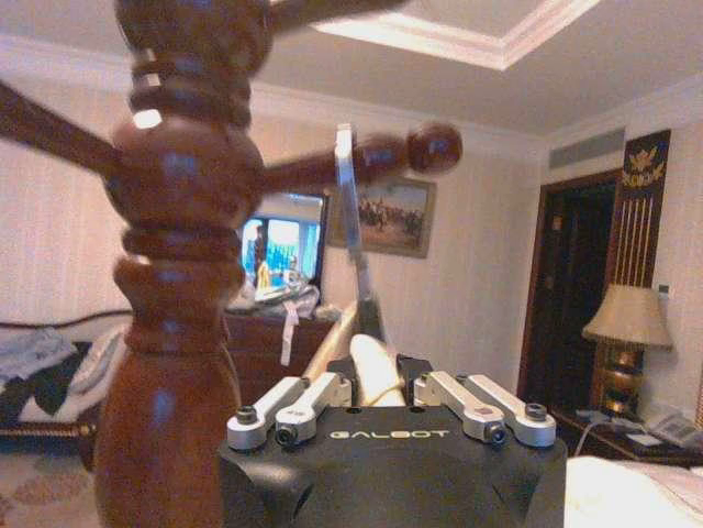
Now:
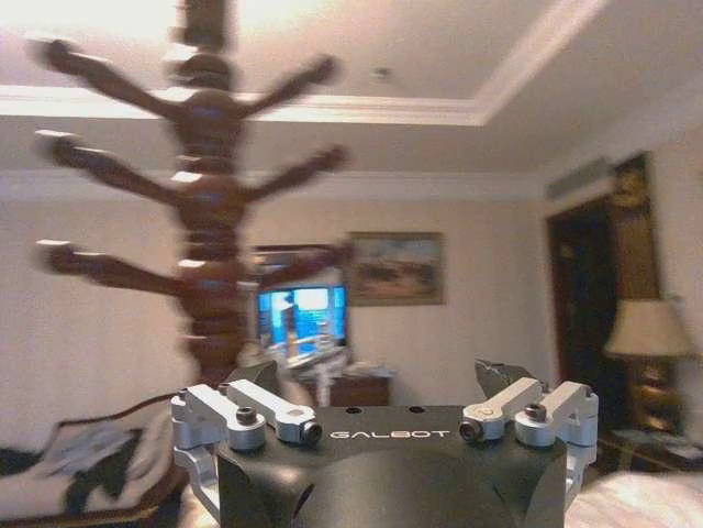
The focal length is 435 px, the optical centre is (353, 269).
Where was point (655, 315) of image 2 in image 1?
[640, 303]
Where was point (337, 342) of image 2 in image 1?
[307, 281]
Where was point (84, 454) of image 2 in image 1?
[22, 360]
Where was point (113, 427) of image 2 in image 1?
[58, 336]
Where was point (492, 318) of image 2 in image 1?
[470, 280]
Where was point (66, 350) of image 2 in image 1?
[9, 247]
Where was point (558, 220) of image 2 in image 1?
[556, 190]
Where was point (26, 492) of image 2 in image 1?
out of view
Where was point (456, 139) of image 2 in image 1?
[472, 81]
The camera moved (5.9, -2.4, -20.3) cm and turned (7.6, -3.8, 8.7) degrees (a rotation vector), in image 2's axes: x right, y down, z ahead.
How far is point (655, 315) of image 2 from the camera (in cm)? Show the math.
In image 1: (640, 303)
Lens distortion: small
Corrected for the turn = (640, 303) rotated by (-7.6, 3.8, -8.7) degrees = (694, 316)
Shift in x = 694 - 655 = 39 px
Pixels from centre = 694 - 353 = 341 px
Depth = (focal length · move right - pixels from centre · move ahead) / shift = (435 · 5.9 - 341 · (-20.3)) / 39 = (2566.5 - (-6922.3)) / 39 = 9488.8 / 39 = 243.3 cm
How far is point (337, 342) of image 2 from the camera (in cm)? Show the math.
In image 1: (307, 281)
Lens distortion: small
Corrected for the turn = (307, 281) rotated by (-7.6, 3.8, -8.7) degrees = (342, 344)
Shift in x = 342 - 337 = 5 px, too small to triangulate
Estimated depth ≈ 349.3 cm
